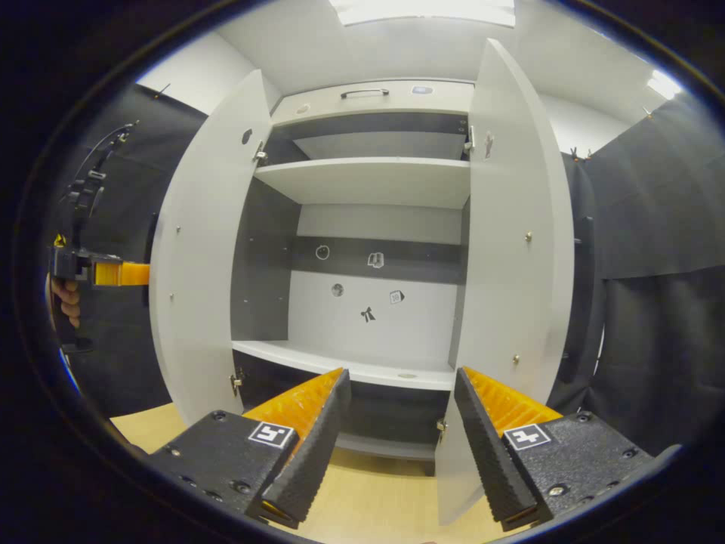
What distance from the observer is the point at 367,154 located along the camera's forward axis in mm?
594

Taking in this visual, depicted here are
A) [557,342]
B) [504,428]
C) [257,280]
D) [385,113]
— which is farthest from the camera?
[257,280]

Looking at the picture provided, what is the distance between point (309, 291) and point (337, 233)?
0.687ft

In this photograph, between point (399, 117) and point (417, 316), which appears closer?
point (399, 117)

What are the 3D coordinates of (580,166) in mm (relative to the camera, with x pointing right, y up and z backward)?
(1036, 621, -714)

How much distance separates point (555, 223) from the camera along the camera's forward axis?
0.090m

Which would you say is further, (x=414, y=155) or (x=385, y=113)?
(x=414, y=155)

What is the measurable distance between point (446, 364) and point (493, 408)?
0.534 meters

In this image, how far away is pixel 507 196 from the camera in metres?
0.168

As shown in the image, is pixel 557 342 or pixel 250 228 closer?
pixel 557 342

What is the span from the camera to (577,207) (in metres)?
0.718

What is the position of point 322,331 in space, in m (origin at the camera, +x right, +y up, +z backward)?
(-0.121, -0.196, -0.690)

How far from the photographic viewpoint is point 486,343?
200 mm

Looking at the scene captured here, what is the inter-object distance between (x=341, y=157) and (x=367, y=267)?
367 millimetres

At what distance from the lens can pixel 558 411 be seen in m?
0.657

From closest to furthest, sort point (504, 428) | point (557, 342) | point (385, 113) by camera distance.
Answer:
point (504, 428) → point (557, 342) → point (385, 113)

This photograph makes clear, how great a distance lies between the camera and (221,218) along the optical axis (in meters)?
0.416

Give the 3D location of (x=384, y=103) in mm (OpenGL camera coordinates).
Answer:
(27, 402, -390)

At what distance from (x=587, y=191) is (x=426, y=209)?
2.943 ft

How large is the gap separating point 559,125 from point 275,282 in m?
1.586

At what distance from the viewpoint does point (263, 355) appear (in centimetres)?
43.0

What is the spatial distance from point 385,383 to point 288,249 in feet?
1.611

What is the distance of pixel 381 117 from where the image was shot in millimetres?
417
